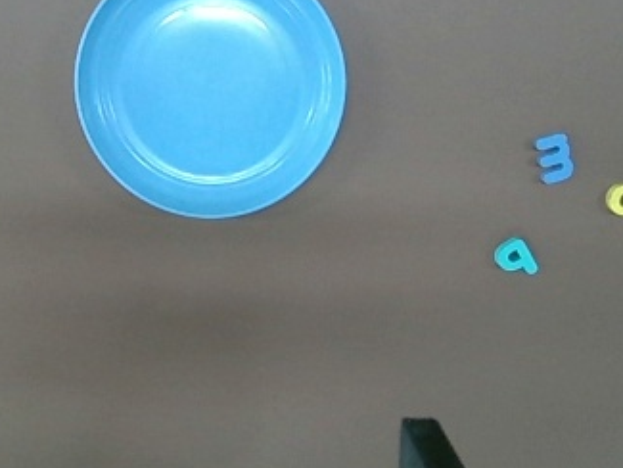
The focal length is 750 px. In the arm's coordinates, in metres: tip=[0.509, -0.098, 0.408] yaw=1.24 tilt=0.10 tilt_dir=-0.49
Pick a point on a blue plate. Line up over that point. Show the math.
Blue plate: at (211, 85)
Going straight down, the gripper lands at: (225, 133)
Error right in the image ≈ -0.010 m
Error up in the image ≈ 0.037 m
Image right, in the arm's axes = (cos(yaw), sin(yaw)) = (cos(1.24), sin(1.24)) = (0.325, 0.946)
Image up, in the arm's axes = (-sin(yaw), cos(yaw)) = (-0.946, 0.325)
Move = error right × image right + error up × image up = -0.010 × (0.325, 0.946) + 0.037 × (-0.946, 0.325) = (-0.038, 0.003) m
Goal = tip + move = (0.509, -0.098) + (-0.038, 0.003) = (0.471, -0.095) m
Length of the move = √((-0.038)² + 0.003²) = 0.038 m
Already lined up (within 0.02 m)? 0.038 ≥ 0.02, so no
